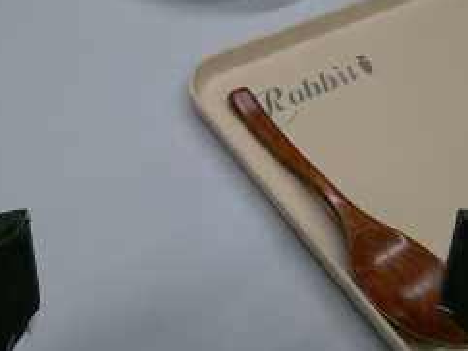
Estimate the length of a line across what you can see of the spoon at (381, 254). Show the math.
Actual size ≈ 18.4 cm
Edge pixels: (236, 90), (465, 348)
Size in pixels = √((465 - 236)² + (348 - 90)²) = 345 px
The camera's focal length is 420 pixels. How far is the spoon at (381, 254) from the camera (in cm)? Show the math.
Distance from the camera = focal length · actual size / size in pixels = 420 · 18.4 / 345 = 22.4 cm
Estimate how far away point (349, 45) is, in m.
0.298
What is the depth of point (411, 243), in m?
0.191
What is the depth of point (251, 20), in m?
0.318
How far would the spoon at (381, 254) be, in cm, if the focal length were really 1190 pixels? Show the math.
Distance from the camera = focal length · actual size / size in pixels = 1190 · 18.4 / 345 = 63.5 cm
